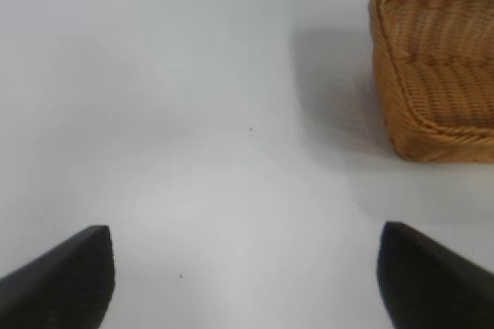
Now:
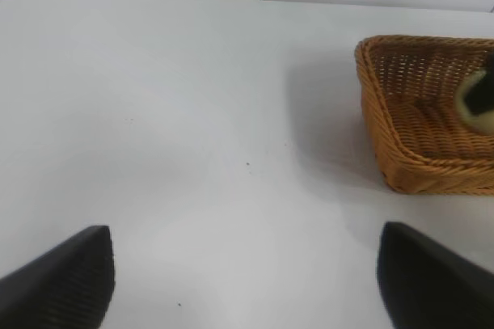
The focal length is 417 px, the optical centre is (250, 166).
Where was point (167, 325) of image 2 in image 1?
[169, 297]
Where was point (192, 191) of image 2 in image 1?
[193, 158]
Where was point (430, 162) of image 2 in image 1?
[444, 130]
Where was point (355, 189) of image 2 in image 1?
[362, 156]
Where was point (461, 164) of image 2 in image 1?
[477, 133]
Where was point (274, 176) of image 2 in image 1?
[278, 143]
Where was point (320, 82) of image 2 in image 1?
[329, 39]
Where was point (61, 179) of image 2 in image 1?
[56, 146]
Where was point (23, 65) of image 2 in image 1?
[10, 20]
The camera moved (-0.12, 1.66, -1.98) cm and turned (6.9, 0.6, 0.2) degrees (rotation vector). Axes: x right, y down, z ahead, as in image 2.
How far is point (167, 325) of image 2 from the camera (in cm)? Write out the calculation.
Same point in image 1: (169, 297)
Lens distortion: small
Without the rotation = (169, 297) rotated by (-6.9, -0.6, -0.2) degrees = (161, 355)
Parallax in y = 355 - 325 = 30 px
Pixels from centre = 355 - 166 = 189 px
Depth = (focal length * move down - pixels from centre * move ahead) / parallax = (417 * 1.66 - 189 * (-1.98)) / 30 = (692.22 - (-374.22)) / 30 = 1066.44 / 30 = 35.5 cm
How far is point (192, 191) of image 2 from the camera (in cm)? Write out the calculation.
Same point in image 1: (193, 158)
Lens distortion: small
Without the rotation = (193, 158) rotated by (-6.9, -0.6, -0.2) degrees = (188, 209)
Parallax in y = 209 - 191 = 18 px
Pixels from centre = 209 - 166 = 43 px
Depth = (focal length * move down - pixels from centre * move ahead) / parallax = (417 * 1.66 - 43 * (-1.98)) / 18 = (692.22 - (-85.14)) / 18 = 777.36 / 18 = 43.2 cm
